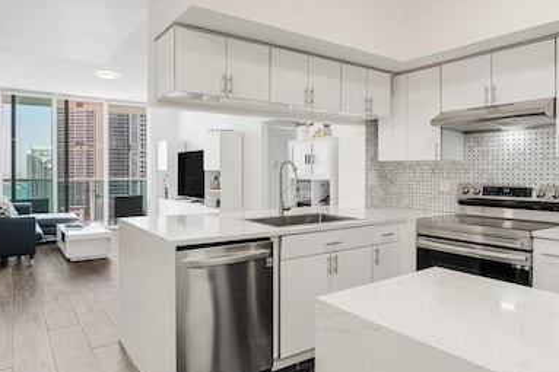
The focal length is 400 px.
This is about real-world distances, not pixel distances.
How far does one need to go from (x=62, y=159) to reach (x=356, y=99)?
258 inches

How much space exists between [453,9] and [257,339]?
2689mm

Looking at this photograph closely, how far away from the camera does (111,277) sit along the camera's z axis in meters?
4.77

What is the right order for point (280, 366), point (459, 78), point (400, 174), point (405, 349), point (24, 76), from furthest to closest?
point (24, 76)
point (400, 174)
point (459, 78)
point (280, 366)
point (405, 349)

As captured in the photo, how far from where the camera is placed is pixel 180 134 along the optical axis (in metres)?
7.86

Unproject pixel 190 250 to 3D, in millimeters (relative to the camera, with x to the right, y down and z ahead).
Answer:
(-485, 341, 2156)

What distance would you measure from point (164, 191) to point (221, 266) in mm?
5669

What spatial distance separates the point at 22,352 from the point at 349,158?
3.12 metres

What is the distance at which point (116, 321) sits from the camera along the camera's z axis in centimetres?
342

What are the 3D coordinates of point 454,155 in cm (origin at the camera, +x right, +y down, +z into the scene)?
(145, -26, 344)

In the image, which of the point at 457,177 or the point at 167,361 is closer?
the point at 167,361

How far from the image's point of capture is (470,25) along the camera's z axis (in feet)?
9.47

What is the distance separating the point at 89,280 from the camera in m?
4.62

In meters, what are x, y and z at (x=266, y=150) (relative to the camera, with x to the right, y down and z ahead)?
(-0.20, -0.49, 5.53)

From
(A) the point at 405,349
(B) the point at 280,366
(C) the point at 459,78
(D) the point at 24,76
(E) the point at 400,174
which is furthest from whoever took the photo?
(D) the point at 24,76

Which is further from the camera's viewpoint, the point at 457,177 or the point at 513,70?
the point at 457,177

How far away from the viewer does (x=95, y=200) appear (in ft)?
26.6

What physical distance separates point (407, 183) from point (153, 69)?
2.51 metres

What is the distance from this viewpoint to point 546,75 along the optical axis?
9.06 feet

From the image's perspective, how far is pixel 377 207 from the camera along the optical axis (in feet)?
12.7

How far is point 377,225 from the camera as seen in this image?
121 inches

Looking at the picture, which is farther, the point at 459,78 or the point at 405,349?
the point at 459,78

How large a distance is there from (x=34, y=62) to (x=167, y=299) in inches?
179
